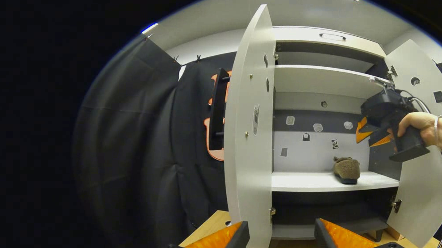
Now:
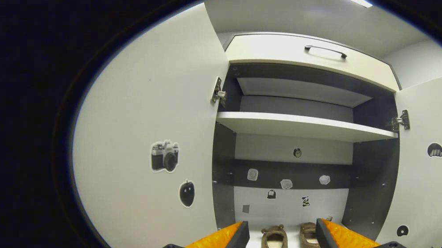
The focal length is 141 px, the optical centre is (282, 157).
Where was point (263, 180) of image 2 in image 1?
[299, 124]
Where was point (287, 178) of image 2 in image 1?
[318, 123]
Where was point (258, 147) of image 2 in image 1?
[294, 100]
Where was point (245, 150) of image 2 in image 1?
[283, 103]
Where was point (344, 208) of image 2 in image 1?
[369, 151]
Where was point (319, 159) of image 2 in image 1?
[341, 109]
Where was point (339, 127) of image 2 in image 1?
[348, 73]
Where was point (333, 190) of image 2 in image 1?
[356, 135]
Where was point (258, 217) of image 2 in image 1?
[295, 160]
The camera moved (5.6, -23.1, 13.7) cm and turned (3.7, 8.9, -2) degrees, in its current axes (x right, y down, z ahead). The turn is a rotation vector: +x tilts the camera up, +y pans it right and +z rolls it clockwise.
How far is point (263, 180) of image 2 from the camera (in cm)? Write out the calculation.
In image 1: (299, 124)
Lens distortion: too large to triangulate
Estimated depth ~ 53.6 cm
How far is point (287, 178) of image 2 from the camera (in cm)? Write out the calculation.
In image 1: (318, 123)
Lens distortion: too large to triangulate
Estimated depth ~ 54.6 cm
